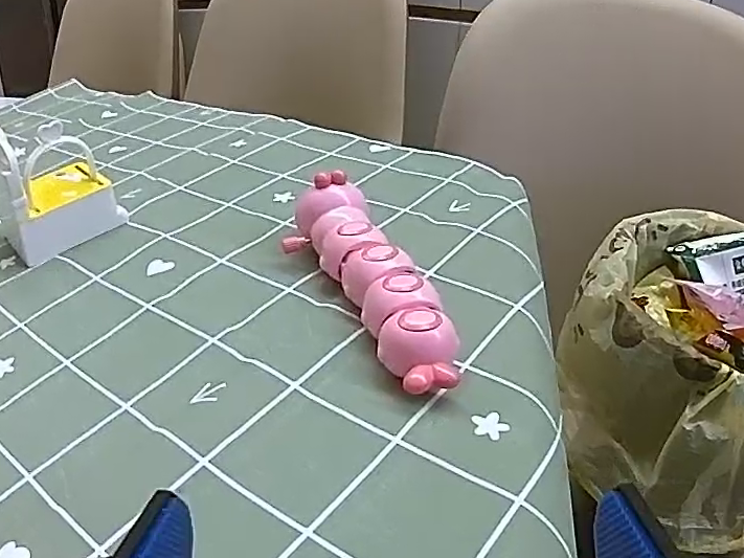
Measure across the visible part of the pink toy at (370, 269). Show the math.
Actual span ≈ 3.0 cm
Edge pixels: (344, 288), (400, 249)
Span in pixels = √((400 - 344)² + (288 - 249)²) = 68 px
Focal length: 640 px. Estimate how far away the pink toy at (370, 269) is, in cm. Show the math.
Distance from the camera = focal length · actual span / span in pixels = 640 · 3.0 / 68 = 28.2 cm
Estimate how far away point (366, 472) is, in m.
0.22
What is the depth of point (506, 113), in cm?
57.6
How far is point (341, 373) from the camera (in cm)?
25.7
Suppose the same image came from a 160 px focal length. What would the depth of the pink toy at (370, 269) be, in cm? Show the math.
Distance from the camera = focal length · actual span / span in pixels = 160 · 3.0 / 68 = 7.1 cm
